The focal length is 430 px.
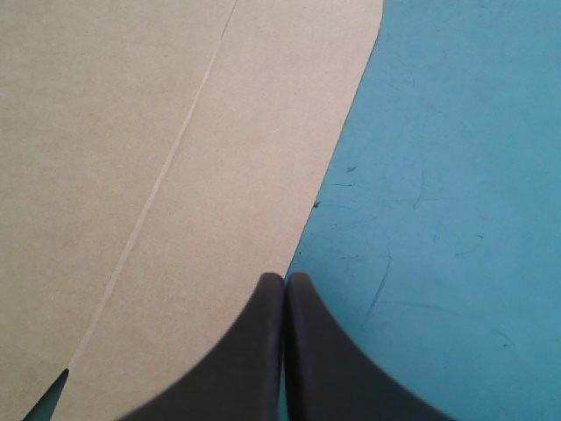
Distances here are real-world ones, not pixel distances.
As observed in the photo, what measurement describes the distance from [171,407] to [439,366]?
23.5cm

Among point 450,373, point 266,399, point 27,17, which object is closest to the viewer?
point 266,399

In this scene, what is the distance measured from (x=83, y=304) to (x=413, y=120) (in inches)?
9.46

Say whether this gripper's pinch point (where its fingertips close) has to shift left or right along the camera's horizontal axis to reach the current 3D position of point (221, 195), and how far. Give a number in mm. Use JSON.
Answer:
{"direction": "left", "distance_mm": 39}

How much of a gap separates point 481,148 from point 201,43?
0.660ft

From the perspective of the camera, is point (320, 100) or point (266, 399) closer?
point (266, 399)

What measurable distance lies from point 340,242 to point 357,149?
0.204 feet

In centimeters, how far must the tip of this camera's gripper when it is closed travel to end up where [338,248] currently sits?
15.4

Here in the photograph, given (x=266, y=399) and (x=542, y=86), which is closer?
(x=266, y=399)

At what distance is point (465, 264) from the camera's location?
0.878 ft

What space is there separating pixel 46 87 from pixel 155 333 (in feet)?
0.597

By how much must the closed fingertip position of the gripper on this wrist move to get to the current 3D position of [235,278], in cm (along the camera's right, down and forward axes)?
(-2.9, 2.3, 14.8)

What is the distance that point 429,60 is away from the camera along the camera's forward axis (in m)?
0.295

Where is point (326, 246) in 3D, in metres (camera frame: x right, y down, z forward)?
(0.030, 0.036, 0.272)

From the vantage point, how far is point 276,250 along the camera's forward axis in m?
0.273

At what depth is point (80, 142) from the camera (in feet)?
0.955

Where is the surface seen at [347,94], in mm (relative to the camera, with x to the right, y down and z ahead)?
(46, -65, 292)

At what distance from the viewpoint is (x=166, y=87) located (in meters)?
0.298

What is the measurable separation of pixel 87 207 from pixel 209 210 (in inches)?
3.10

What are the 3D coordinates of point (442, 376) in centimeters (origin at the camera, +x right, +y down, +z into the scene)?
(9.5, 10.9, 25.5)

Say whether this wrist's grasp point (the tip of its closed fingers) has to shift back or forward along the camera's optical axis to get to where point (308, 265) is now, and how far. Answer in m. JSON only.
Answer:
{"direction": "forward", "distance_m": 0.148}

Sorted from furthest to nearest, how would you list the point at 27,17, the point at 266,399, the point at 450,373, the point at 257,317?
the point at 27,17
the point at 450,373
the point at 257,317
the point at 266,399

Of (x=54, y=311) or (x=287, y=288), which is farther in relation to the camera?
(x=54, y=311)

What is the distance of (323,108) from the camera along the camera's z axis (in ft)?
0.955

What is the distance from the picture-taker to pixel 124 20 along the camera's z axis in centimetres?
30.9

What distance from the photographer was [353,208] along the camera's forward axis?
0.908ft

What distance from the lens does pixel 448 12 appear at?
0.301 meters
